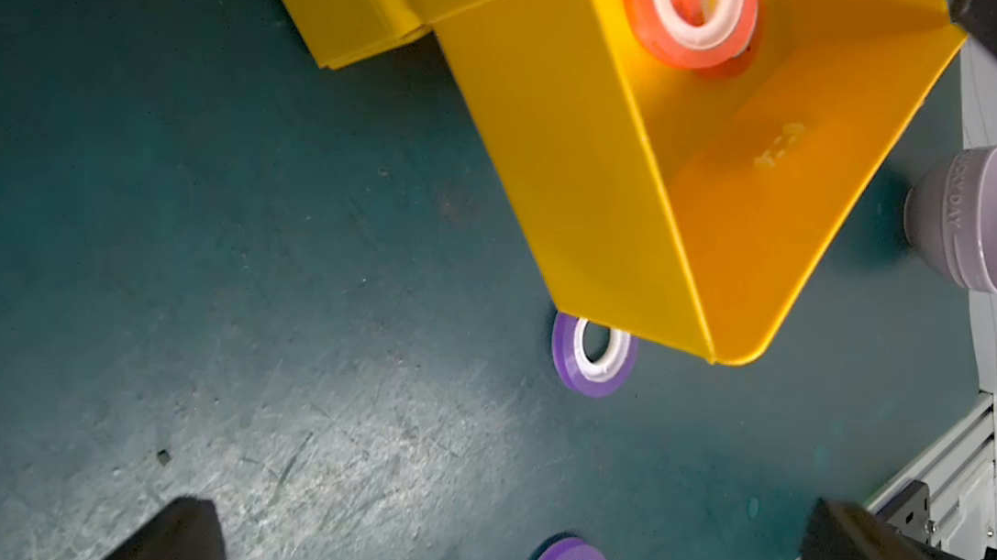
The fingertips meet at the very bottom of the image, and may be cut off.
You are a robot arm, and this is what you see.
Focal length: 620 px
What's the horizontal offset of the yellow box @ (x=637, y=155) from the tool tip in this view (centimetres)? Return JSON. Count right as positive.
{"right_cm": 2.5}

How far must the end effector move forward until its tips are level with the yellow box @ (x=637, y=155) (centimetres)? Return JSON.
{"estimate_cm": 5.9}

